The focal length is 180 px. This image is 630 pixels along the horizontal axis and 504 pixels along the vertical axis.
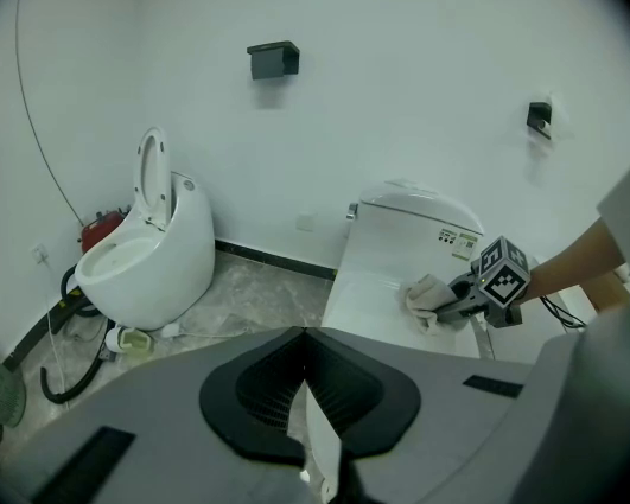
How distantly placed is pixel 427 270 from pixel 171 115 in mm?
1465

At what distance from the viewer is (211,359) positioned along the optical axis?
6.6 cm

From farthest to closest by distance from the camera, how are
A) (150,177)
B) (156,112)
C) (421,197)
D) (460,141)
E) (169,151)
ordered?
1. (156,112)
2. (150,177)
3. (460,141)
4. (169,151)
5. (421,197)

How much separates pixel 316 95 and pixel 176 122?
84.3 centimetres

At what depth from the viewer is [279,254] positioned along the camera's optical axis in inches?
41.76

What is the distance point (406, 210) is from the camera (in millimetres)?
445

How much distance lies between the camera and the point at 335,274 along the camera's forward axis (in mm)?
1038

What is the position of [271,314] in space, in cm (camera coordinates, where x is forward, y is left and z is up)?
(84.9, 21.3, -31.3)

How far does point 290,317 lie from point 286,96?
1.00 m

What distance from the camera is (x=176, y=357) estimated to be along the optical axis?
0.204ft

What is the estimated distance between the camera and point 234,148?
752 millimetres

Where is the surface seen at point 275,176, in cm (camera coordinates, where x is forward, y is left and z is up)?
(79.1, 18.5, 36.2)

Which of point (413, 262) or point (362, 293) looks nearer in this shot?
point (362, 293)

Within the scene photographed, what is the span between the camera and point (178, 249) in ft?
1.99

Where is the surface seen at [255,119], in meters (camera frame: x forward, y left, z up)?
(0.653, 0.263, 0.598)

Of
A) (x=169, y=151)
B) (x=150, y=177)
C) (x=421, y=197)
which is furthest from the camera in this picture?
(x=150, y=177)

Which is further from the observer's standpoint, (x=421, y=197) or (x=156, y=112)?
(x=156, y=112)

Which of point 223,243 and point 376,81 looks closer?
point 376,81

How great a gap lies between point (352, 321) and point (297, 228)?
0.65 metres

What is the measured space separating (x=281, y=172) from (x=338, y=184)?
10.72 inches

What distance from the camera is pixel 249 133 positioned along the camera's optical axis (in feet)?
2.28

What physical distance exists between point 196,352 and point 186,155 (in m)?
1.20

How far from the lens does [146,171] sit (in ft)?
1.89
